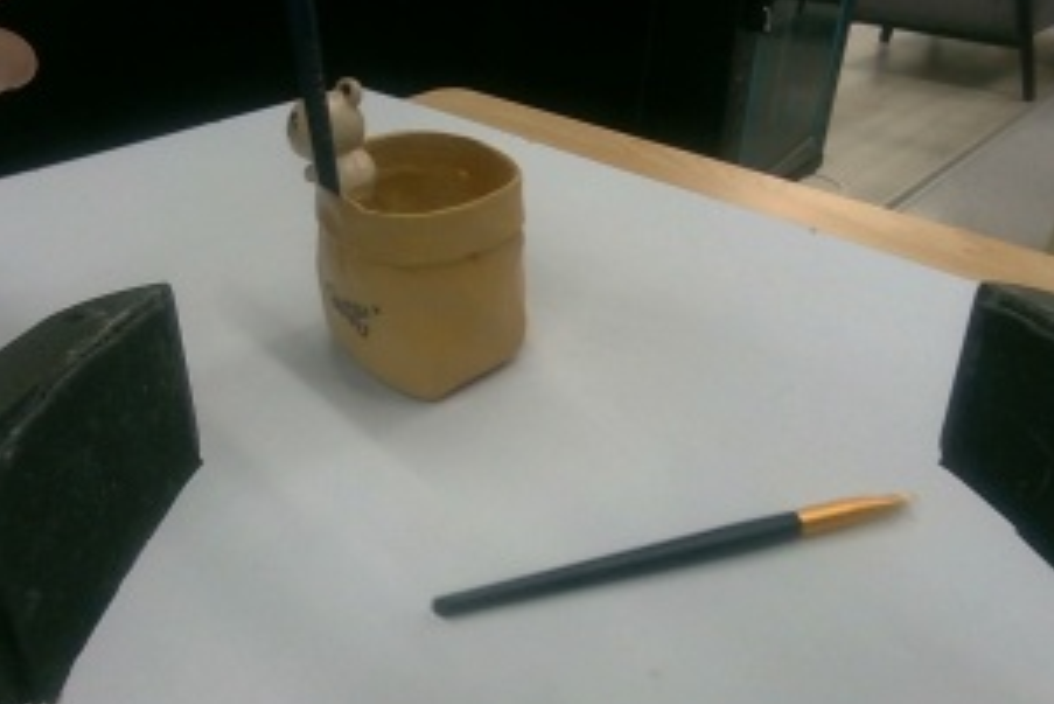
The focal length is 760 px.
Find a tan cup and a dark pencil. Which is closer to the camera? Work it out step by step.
Tan cup: at (418, 243), depth ≈ 24.6 cm
Dark pencil: at (691, 548), depth ≈ 21.8 cm
Depths: 21.8 < 24.6
Closer: dark pencil
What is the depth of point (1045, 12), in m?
2.902
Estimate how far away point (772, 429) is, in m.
0.269
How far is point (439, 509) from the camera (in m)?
0.240
